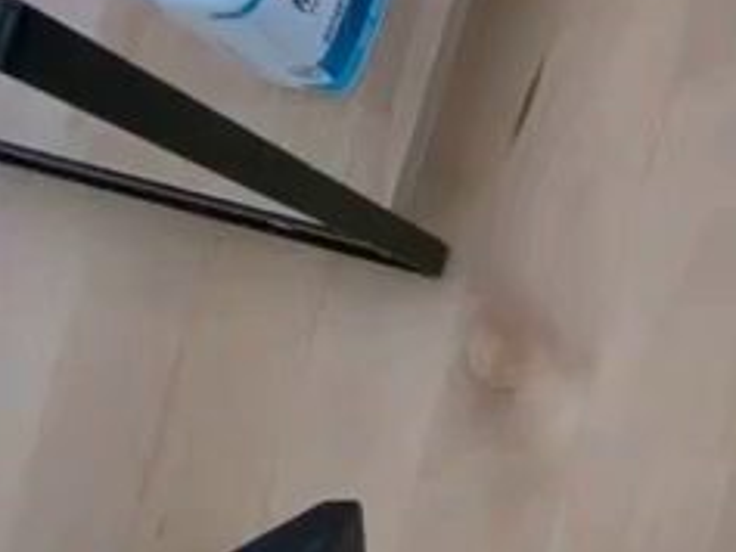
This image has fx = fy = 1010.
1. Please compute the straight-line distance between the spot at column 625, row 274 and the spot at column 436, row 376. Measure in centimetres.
Roughly 6.7cm in a straight line.
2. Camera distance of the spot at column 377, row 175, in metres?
Estimated at 0.284m.
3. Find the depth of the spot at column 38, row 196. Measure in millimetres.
Estimated at 392mm.
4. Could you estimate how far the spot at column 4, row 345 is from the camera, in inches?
The spot at column 4, row 345 sits about 15.2in away.
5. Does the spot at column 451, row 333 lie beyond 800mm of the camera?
No.
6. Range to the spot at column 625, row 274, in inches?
The depth is 11.6in.
